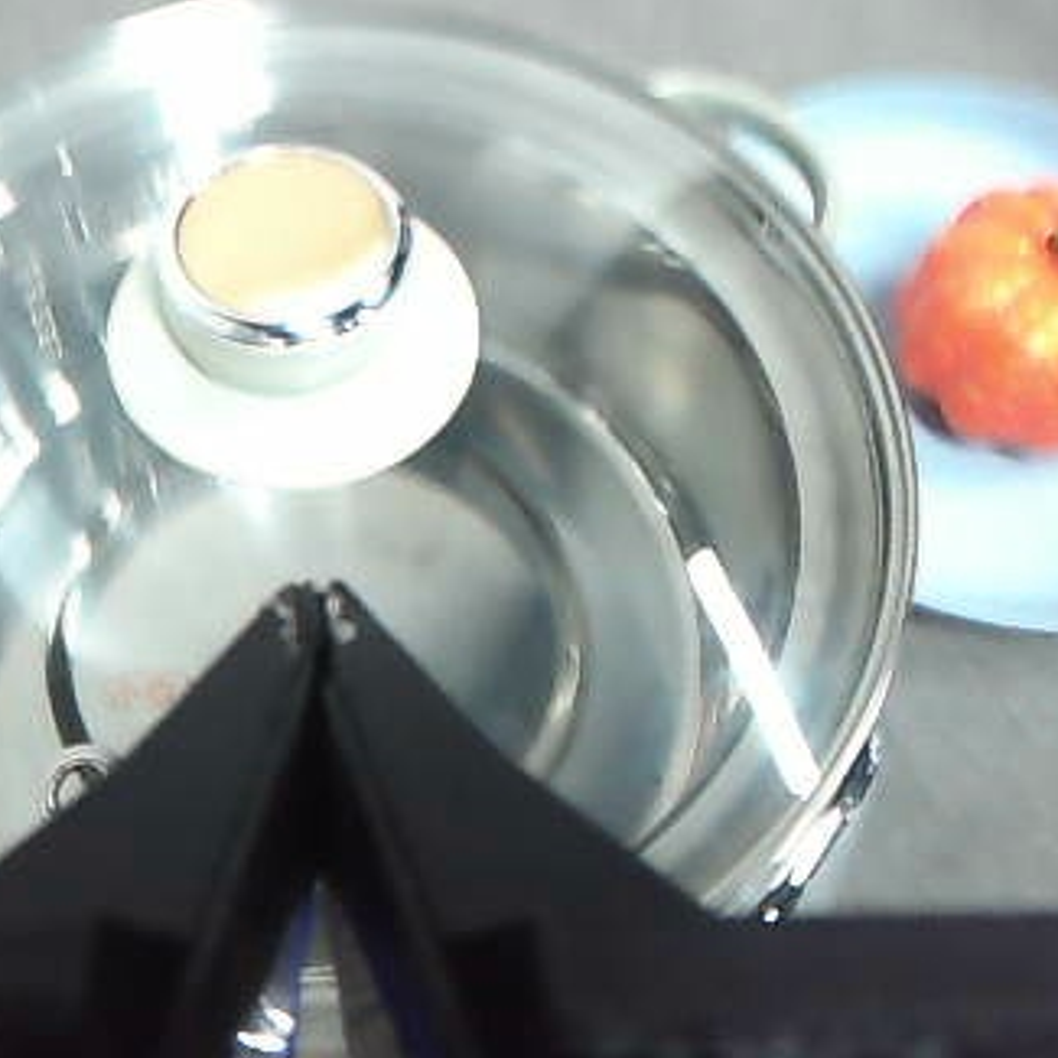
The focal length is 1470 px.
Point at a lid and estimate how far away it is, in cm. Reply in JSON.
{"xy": [626, 519], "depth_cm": 36.9}
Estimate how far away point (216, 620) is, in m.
0.369
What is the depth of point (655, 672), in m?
0.344
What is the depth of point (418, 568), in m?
0.400
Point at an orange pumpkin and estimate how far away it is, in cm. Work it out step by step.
Location: (1053, 314)
Edges: (1049, 183), (1049, 450)
Span in the image = 450 - 183 = 267 px
True span ≈ 7.9 cm
Depth = focal length × true span / span in the image = 1470 × 7.9 / 267 = 43.5 cm
